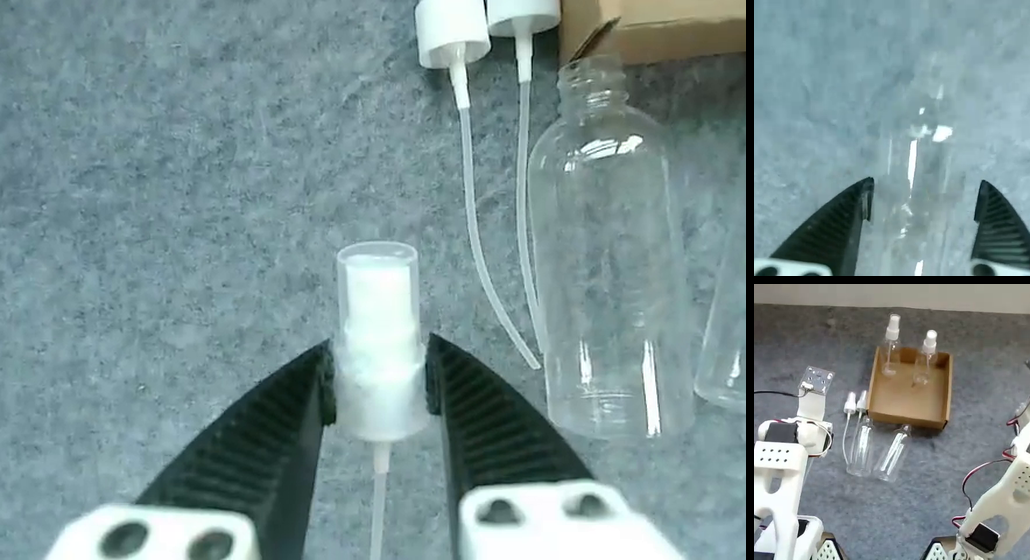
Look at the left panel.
<question>Work out how far the uncapped bottle near x=603, y=245 is from the grey bench near x=175, y=175. Measure in cm. No need to be exact. Reply in plain English.</question>
<answer>Estimated: 15 cm.</answer>
<question>The uncapped bottle near x=603, y=245 length? Measure in cm. No need to be exact. Reply in plain English.</question>
<answer>It's 13 cm long.</answer>
<question>Any idea how wide the uncapped bottle near x=603, y=245 is? Measure in cm. No need to be exact. Reply in plain English.</question>
<answer>Close to 5 cm.</answer>
